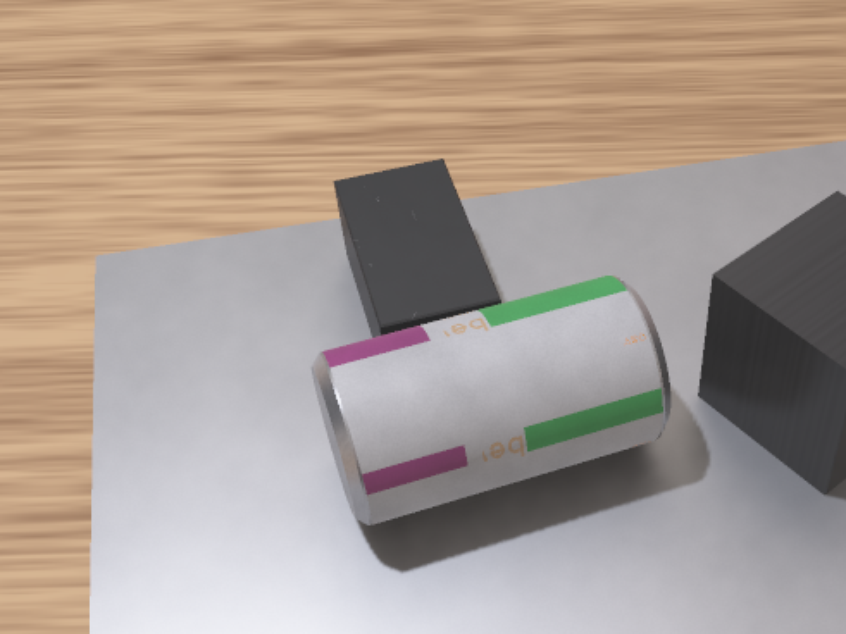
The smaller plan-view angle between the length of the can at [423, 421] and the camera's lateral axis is 16°.
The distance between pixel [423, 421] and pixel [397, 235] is 11 centimeters.
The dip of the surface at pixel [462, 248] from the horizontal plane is 0°.
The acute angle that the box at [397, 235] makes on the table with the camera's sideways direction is 76°.
